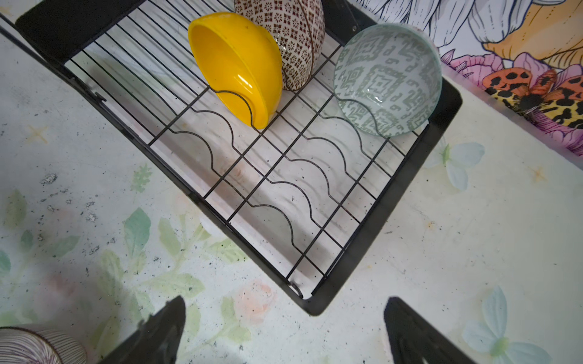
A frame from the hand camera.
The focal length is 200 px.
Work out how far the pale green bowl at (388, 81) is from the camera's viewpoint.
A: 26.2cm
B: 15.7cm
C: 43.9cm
A
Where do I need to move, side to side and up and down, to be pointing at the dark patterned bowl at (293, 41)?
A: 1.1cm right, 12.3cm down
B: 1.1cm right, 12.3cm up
B
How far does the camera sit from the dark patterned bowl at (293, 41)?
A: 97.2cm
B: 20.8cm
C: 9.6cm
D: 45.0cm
B
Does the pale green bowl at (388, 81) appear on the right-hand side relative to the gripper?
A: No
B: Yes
B
